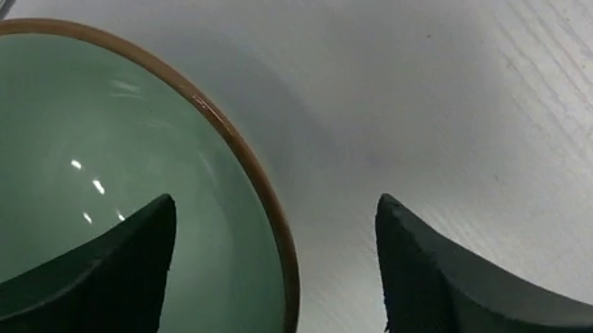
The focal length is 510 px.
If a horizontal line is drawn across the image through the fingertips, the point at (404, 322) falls below it.
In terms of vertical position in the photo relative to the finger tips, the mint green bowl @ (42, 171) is further up.
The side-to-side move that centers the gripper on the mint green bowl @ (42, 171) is 0.075 m left.
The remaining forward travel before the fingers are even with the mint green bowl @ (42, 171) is 0.024 m.
